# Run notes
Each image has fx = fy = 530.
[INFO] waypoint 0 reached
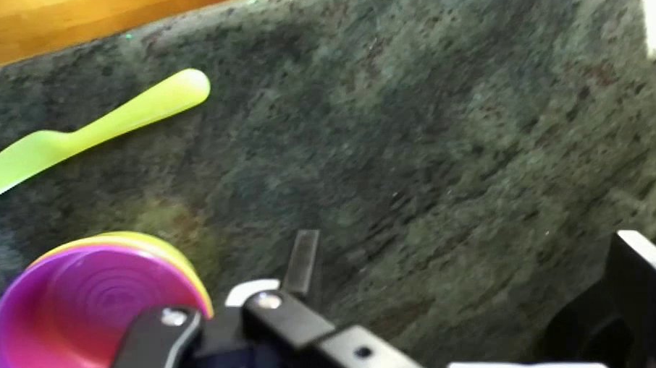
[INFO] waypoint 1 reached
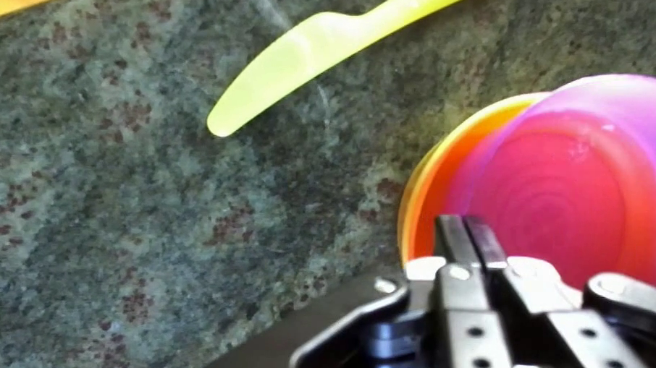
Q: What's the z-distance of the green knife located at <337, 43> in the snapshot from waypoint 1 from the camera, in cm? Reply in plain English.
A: 23.7 cm, roughly.
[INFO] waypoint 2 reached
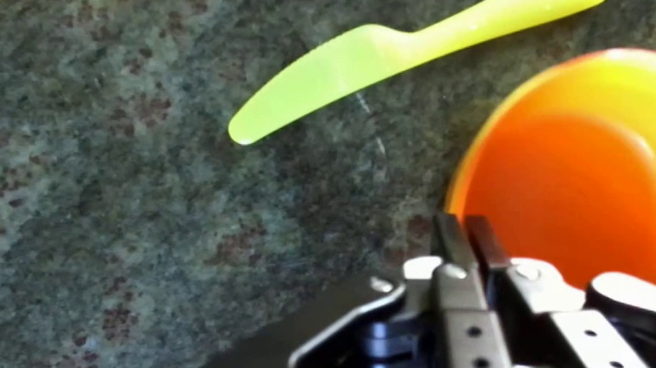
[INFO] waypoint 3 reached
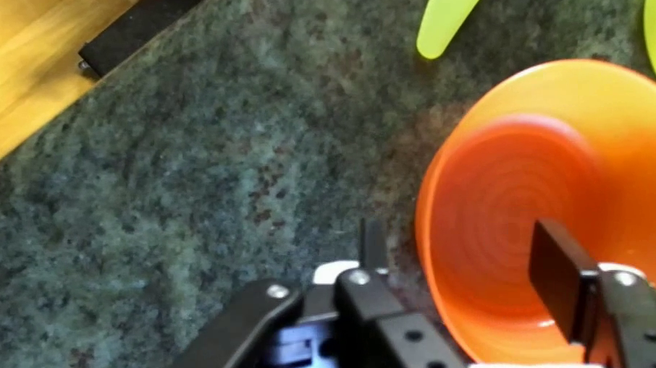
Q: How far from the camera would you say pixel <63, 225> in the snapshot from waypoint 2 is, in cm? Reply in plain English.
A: Close to 20.5 cm.
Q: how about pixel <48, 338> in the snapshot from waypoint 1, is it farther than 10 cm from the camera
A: yes
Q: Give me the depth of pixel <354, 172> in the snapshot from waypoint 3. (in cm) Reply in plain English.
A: Pixel <354, 172> in the snapshot from waypoint 3 sits about 21.7 cm away.
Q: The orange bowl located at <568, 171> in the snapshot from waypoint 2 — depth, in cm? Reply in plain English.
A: I'd say 19.4 cm.
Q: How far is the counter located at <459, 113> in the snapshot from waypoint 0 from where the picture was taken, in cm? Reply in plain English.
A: Somewhere near 38.4 cm.
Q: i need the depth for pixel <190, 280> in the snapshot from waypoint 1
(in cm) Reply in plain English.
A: It's roughly 24.0 cm from the lens.
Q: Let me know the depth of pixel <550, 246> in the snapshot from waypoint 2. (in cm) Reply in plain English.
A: Pixel <550, 246> in the snapshot from waypoint 2 sits about 20.2 cm away.
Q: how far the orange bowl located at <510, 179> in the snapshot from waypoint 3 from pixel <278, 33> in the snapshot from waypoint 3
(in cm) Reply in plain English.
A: That's roughly 11.3 cm.
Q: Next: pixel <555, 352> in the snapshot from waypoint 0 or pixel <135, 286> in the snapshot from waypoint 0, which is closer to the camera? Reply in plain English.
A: The closer one is pixel <135, 286> in the snapshot from waypoint 0.
